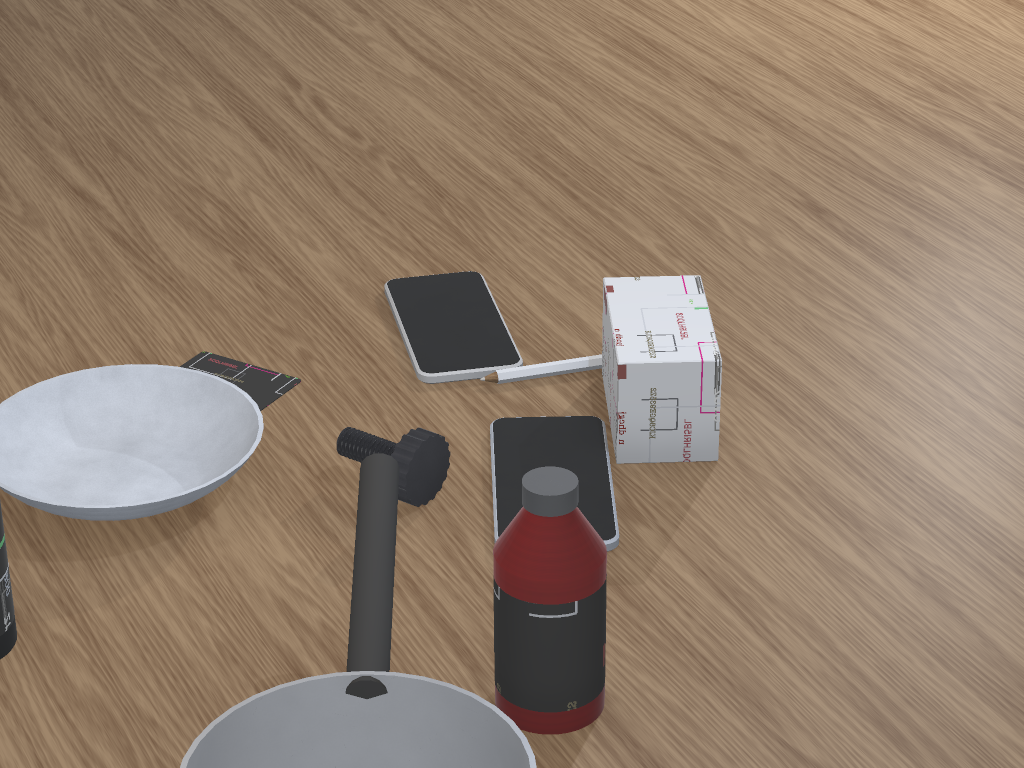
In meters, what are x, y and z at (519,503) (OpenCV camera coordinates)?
(0.005, 0.075, 1.513)

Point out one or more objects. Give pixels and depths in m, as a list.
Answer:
- phone (451,326): 1.725 m
- bolt (412,456): 1.500 m

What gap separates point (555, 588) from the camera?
1272mm

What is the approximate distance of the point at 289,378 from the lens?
1674 millimetres

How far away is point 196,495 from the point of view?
148.5 centimetres

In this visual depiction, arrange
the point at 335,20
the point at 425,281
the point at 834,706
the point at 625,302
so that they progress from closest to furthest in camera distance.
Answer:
the point at 834,706 < the point at 625,302 < the point at 425,281 < the point at 335,20

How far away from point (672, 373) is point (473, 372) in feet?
0.598

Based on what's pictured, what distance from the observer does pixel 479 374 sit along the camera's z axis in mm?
1670

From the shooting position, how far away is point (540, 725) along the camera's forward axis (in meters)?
1.315

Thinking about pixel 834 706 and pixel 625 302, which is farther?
pixel 625 302

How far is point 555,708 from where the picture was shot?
1.309 metres

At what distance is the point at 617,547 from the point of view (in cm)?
148.3

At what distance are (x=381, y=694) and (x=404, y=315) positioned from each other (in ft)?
1.865

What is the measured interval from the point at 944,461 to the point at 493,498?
0.979 ft

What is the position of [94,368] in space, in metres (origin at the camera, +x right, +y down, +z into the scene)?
(-0.280, -0.010, 1.615)

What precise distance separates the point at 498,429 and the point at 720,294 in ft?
0.882

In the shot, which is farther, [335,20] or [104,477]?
[335,20]

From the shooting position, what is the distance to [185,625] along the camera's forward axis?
1.412 metres
